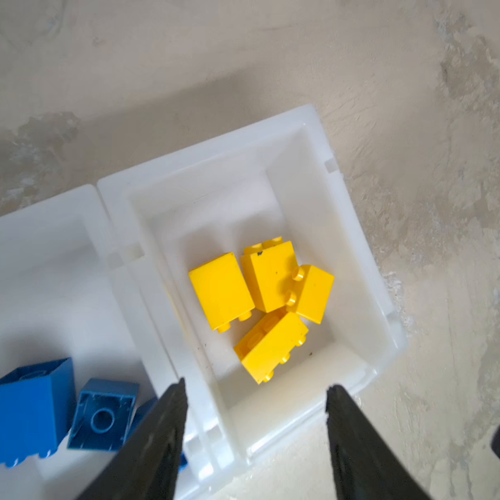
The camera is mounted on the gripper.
Looking from the bottom of the picture upward, is the small yellow brick @ [218, 282] seen earlier than the blue brick @ [28, 401]?
Answer: no
Explaining to a person looking back at the camera: is the blue brick @ [28, 401] on their right or left relative to the small yellow brick @ [218, 282]?
Answer: right
From the camera's view, can you rule out the blue brick @ [28, 401] being to the right of the small yellow brick @ [218, 282]?
Answer: yes
